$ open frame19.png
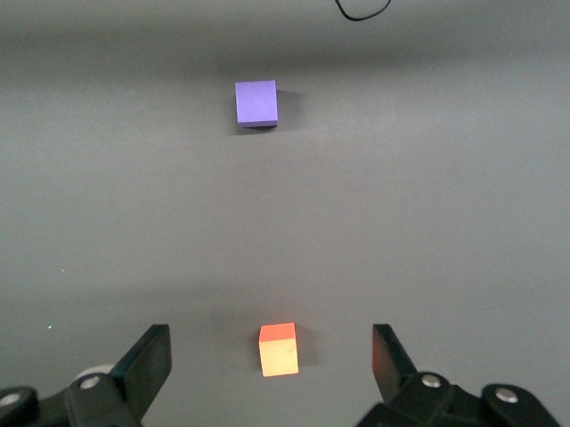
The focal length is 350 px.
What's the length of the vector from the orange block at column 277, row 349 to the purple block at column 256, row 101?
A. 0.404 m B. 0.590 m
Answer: A.
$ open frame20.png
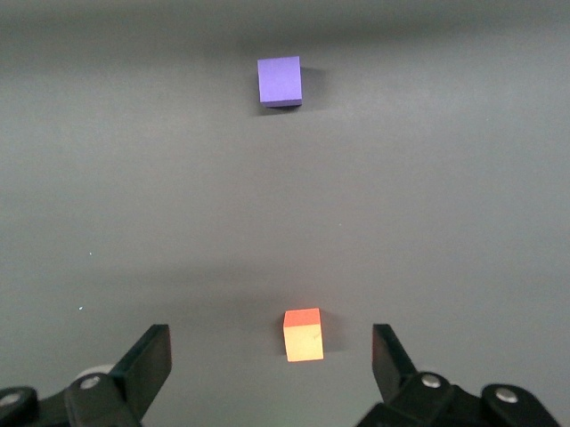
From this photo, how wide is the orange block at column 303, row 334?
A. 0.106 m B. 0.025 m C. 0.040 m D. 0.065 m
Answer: D.
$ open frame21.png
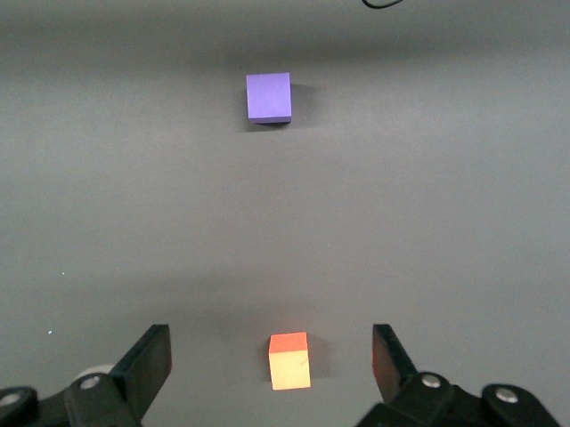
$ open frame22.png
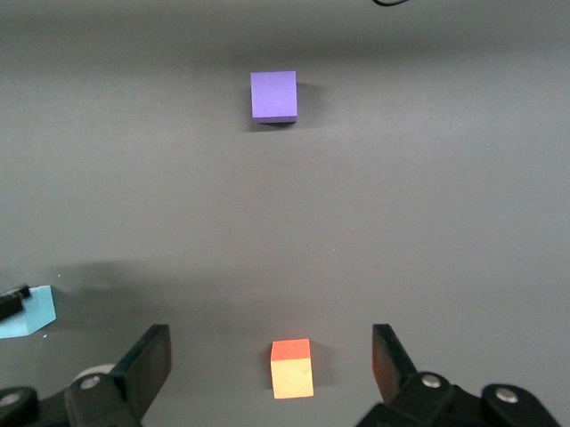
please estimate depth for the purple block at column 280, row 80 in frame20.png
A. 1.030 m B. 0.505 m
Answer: B.
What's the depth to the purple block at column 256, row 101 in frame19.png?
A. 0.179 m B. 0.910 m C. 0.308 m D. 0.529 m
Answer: D.
